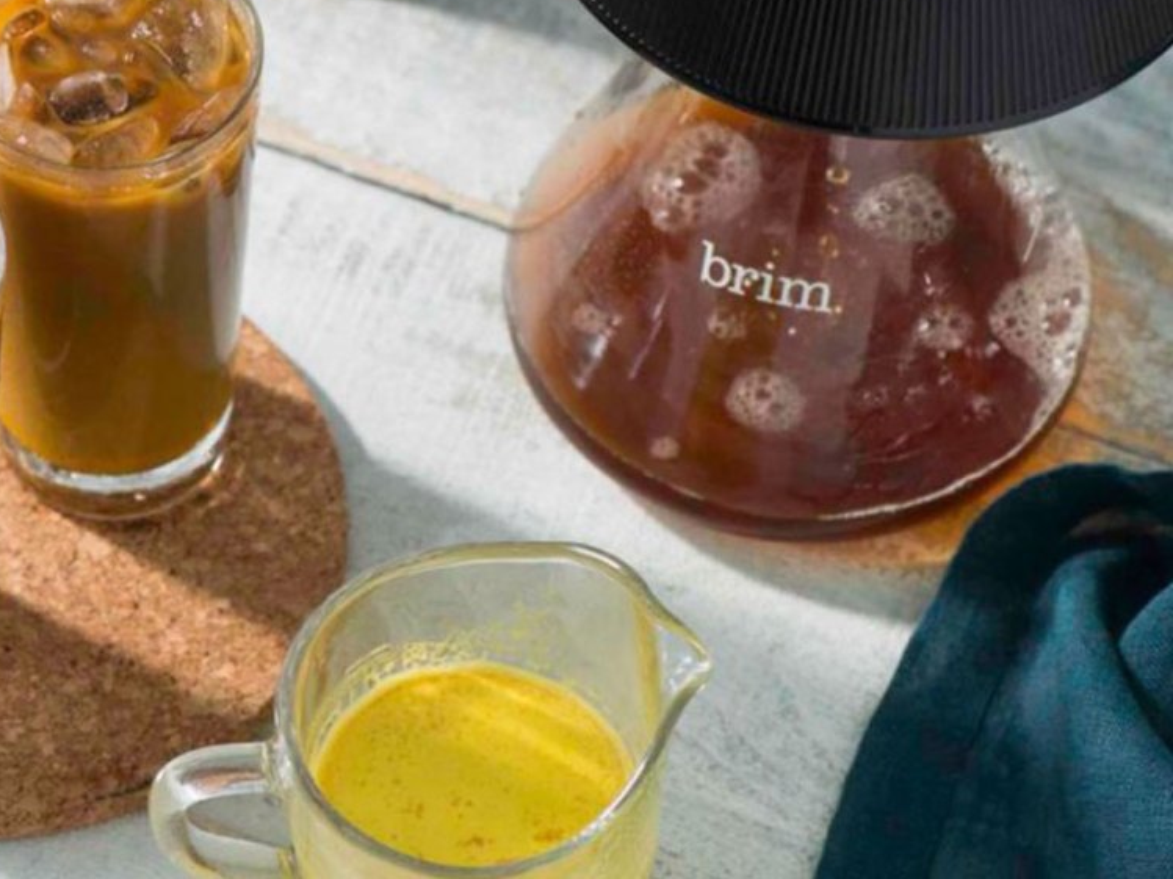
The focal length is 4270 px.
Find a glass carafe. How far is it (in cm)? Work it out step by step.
Pixel: (790, 309)
Endpoints: (511, 271), (1079, 348)
Apparent span = sqrt((1079 - 511)^2 + (348 - 271)^2) = 573 px
Real span: about 14.6 cm
Depth = focal length * real span / apparent span = 4270 * 14.6 / 573 = 108.8 cm
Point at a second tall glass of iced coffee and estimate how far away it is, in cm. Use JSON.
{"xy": [115, 206], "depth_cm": 98.8}
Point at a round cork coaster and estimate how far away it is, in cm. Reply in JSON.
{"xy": [46, 632], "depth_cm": 106.6}
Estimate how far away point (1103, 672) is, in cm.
104.0
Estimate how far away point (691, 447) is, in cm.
109.0
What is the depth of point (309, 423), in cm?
111.1
